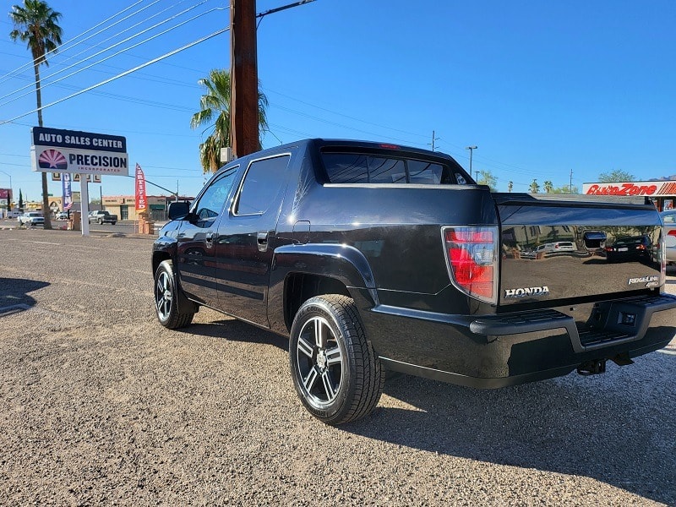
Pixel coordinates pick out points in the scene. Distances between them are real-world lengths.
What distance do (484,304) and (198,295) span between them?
330 cm

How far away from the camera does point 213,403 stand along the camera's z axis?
340 centimetres

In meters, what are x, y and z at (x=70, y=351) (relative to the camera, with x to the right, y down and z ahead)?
(-2.63, 0.97, 4.65)

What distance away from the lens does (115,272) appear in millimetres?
10883

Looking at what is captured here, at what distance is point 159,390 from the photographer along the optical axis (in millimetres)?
3646

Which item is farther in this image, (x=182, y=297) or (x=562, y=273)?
(x=182, y=297)

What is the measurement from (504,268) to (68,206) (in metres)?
59.7

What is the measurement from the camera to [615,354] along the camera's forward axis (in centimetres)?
272

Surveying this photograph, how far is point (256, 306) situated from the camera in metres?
3.85

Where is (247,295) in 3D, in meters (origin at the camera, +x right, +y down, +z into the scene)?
(-0.76, 0.35, 3.96)

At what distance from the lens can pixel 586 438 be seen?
2.92 m

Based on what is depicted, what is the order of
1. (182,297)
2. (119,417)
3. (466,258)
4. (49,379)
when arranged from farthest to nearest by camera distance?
(182,297), (49,379), (119,417), (466,258)

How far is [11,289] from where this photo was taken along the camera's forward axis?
8.41 meters

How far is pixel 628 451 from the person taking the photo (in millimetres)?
2770

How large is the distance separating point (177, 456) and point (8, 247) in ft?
65.5

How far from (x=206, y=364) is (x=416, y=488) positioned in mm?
2475

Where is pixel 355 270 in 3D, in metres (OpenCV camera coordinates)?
(0.10, 0.10, 2.82)

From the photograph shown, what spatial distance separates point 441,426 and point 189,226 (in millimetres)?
3334

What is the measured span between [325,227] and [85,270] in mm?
9939

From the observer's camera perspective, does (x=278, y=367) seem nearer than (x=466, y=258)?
No

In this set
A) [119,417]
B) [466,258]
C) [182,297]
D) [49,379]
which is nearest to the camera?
[466,258]

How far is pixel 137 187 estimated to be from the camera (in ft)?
106

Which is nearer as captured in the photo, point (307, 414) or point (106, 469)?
point (106, 469)
